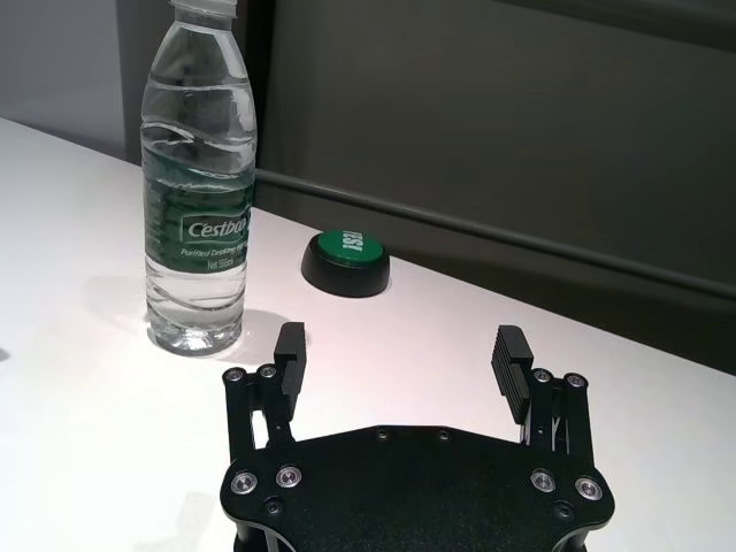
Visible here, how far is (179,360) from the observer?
0.298 m

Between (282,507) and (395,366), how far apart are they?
0.251 metres

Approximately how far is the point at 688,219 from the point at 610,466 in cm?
72.7

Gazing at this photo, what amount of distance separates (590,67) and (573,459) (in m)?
0.840

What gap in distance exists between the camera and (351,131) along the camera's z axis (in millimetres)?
906

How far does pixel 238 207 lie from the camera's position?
267 mm

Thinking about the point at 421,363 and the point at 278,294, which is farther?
the point at 278,294

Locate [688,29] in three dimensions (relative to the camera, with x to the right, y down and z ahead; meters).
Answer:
(0.427, -0.338, 0.604)

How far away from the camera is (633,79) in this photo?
0.761 metres

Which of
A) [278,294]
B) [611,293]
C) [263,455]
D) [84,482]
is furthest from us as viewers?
[611,293]

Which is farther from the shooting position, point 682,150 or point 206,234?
point 682,150

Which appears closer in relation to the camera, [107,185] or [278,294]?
[278,294]

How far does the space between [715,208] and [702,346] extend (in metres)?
0.288

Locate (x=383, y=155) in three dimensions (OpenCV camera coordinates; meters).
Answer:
(0.026, -0.251, 0.912)

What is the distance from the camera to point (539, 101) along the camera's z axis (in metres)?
0.806

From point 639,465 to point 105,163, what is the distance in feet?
2.085

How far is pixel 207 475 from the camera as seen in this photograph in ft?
0.755

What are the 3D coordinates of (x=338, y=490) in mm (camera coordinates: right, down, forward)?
(-7, 46, 100)

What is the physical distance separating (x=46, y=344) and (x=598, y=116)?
863mm

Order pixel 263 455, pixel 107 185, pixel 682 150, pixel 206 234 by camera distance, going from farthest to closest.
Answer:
pixel 682 150, pixel 107 185, pixel 206 234, pixel 263 455

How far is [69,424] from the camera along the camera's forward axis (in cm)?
23.8

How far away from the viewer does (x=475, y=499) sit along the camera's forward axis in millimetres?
99

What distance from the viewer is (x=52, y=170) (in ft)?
1.678
